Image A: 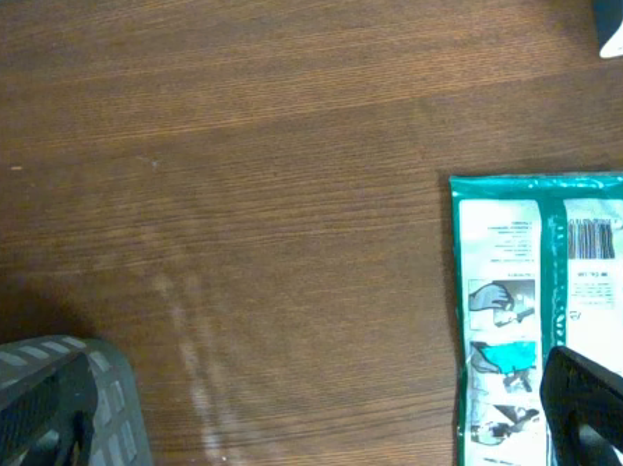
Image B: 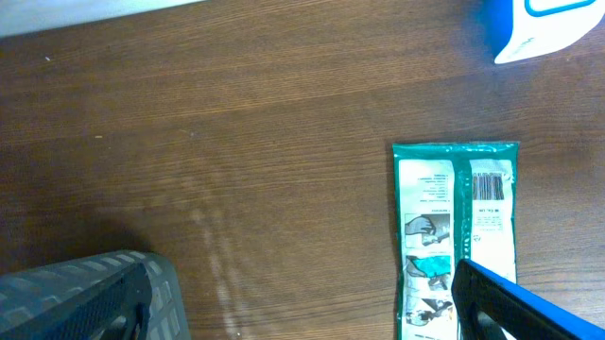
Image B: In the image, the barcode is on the right.
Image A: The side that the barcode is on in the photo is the right.
